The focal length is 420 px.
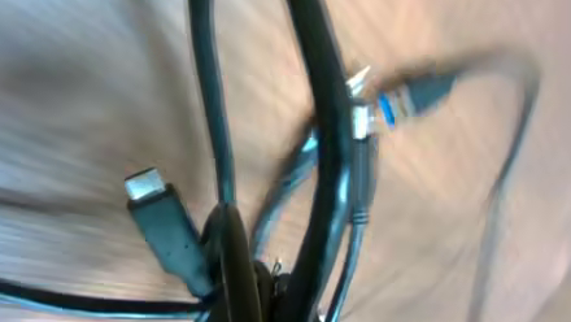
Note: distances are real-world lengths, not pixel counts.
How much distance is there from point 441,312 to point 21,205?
36.2 centimetres

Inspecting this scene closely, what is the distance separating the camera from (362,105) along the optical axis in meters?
0.171

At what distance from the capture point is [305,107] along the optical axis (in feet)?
0.496

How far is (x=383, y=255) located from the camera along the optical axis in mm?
251

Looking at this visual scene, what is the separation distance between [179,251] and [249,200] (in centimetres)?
4.7

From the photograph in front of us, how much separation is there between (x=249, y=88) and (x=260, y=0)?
0.089 ft

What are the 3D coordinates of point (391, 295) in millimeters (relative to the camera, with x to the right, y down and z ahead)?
(71, 90, 289)

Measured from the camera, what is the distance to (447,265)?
0.330 meters

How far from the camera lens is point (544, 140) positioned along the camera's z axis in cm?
32.7

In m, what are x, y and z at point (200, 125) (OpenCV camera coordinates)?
(-0.026, -0.011, 0.127)

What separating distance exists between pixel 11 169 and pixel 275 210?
0.096 metres

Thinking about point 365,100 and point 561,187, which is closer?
point 365,100

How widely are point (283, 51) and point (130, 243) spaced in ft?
0.257

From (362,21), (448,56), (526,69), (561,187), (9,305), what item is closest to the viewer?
(9,305)

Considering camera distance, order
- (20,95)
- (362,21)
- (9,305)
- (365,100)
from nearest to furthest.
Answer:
(20,95)
(9,305)
(362,21)
(365,100)

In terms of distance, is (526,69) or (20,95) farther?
(526,69)

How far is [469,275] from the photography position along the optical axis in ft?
1.243

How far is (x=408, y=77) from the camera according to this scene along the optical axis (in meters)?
0.180

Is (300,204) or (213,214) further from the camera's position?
(300,204)

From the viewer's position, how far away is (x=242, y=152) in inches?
5.66

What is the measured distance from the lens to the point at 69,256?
122mm

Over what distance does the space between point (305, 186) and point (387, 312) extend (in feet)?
0.558

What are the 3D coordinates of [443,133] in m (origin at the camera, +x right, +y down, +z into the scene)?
(0.083, -0.015, 0.224)
